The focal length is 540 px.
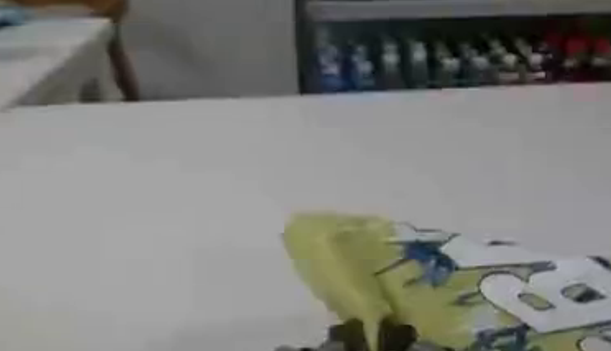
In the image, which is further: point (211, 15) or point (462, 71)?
point (211, 15)

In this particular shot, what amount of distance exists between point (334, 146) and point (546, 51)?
3.567 feet

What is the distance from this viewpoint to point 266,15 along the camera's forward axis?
1818 mm

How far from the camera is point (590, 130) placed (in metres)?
0.492

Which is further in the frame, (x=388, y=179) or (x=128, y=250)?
(x=388, y=179)

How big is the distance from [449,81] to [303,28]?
400 mm

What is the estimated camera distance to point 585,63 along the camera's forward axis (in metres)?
1.309

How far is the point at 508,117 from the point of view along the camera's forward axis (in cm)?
52.4

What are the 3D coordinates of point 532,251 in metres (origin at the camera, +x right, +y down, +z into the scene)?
(0.149, 0.050, 0.344)

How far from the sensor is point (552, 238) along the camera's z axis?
0.355m

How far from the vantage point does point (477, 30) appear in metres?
1.489

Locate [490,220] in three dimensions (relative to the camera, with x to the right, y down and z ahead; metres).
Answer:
(0.132, 0.032, 0.379)

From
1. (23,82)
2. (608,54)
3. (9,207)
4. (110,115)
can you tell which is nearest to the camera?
(9,207)

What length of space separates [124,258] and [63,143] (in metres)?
0.207

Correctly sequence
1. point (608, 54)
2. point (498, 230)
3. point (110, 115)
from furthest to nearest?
point (608, 54)
point (110, 115)
point (498, 230)

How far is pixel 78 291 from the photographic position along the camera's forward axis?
0.339 m

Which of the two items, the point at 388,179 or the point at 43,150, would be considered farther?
the point at 43,150

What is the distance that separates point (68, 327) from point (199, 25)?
5.441 feet

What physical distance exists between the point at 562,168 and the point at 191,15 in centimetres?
160.4

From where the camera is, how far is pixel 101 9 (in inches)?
50.75

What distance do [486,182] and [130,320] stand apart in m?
0.279

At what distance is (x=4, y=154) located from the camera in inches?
20.08

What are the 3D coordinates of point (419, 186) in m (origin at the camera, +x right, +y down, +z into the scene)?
(0.091, 0.009, 0.423)
